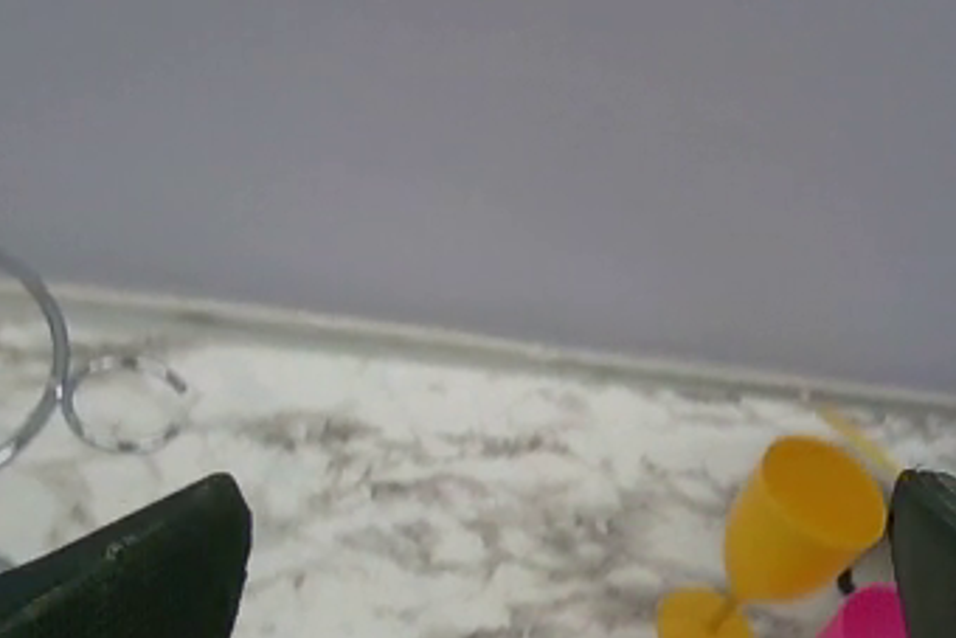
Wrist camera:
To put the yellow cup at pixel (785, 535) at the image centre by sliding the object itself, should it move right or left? Left
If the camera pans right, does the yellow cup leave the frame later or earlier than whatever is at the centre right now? Later
